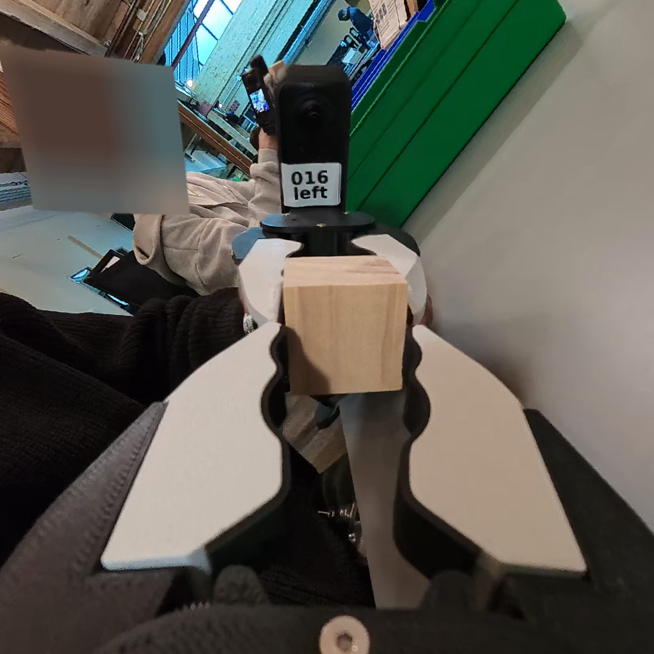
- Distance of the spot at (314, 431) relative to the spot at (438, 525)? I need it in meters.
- 2.108 meters
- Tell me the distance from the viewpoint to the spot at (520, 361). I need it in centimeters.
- 19.5 centimeters
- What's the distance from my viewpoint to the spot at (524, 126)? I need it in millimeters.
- 354 millimeters
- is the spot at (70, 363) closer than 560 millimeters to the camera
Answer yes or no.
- Yes
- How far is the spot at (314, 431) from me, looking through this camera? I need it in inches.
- 83.0 inches
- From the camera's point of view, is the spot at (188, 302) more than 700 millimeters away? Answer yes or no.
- No
